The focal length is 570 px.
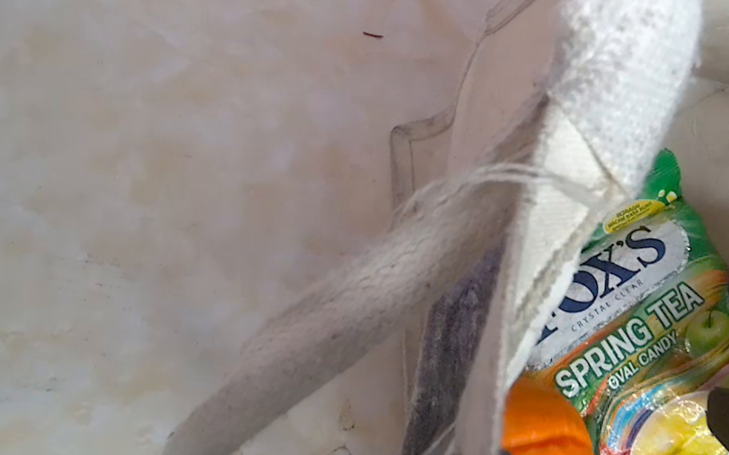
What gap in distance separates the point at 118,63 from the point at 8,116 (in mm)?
59

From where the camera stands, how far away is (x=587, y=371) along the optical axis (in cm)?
23.2

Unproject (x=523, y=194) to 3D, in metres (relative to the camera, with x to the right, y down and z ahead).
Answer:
(0.023, -0.005, 0.079)

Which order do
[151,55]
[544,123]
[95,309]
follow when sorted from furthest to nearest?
[151,55], [95,309], [544,123]

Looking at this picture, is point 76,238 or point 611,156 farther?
point 76,238

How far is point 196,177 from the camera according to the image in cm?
34.2

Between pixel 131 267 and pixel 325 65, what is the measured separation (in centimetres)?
16.0

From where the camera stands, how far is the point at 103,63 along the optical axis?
1.157ft

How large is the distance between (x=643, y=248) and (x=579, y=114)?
19.2 cm

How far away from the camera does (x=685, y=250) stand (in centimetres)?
23.8

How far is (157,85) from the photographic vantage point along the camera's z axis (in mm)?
354

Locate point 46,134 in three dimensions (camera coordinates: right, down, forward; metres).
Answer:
(-0.165, -0.049, 0.336)

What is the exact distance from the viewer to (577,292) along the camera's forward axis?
0.802 ft

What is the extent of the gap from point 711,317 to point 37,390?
0.31m

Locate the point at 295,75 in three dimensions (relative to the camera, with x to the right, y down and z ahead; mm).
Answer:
(-41, -93, 372)

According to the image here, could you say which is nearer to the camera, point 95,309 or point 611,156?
point 611,156

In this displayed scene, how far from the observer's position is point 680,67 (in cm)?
8.2

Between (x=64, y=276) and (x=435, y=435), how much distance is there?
253mm

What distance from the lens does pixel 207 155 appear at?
347 mm

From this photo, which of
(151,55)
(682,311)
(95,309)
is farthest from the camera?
(151,55)

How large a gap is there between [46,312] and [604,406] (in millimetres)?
264

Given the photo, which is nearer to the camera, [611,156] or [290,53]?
[611,156]

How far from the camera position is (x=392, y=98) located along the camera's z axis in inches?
14.89
